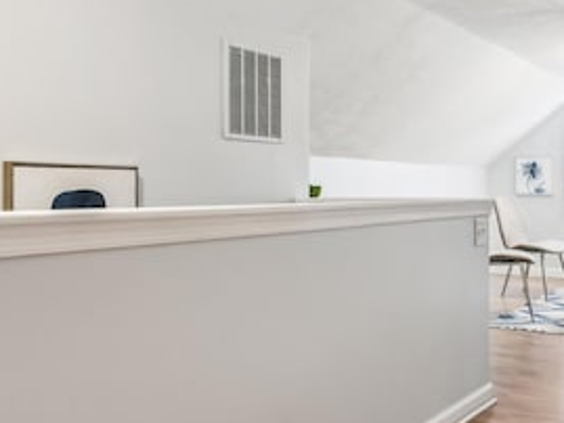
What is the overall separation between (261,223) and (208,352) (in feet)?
1.32

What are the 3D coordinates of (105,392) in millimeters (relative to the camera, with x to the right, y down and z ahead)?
(-392, 406, 1646)

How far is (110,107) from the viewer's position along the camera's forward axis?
341cm

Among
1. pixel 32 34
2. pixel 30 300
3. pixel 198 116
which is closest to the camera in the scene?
pixel 30 300

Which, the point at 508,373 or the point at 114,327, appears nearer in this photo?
the point at 114,327

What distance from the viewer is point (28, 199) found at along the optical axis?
294 cm

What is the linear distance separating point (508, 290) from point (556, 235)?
171 cm

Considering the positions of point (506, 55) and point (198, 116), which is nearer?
point (198, 116)

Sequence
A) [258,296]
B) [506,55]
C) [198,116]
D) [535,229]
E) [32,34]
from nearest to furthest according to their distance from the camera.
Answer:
[258,296] → [32,34] → [198,116] → [506,55] → [535,229]

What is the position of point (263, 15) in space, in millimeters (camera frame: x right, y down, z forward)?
(-107, -1131, 4339)

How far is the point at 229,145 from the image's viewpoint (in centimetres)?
409

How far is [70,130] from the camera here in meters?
3.21

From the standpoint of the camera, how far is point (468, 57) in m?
6.41

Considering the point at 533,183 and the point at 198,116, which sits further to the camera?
the point at 533,183

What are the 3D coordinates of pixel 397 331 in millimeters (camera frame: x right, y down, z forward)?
(446, 466, 2832)

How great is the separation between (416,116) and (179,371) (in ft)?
17.3

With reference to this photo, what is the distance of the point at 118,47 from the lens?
3455 mm

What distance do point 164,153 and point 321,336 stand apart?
163 cm

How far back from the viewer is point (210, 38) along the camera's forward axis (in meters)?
4.01

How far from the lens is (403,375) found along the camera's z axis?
288cm

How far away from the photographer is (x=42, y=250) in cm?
151

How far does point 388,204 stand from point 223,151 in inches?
59.1

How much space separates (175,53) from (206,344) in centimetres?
219
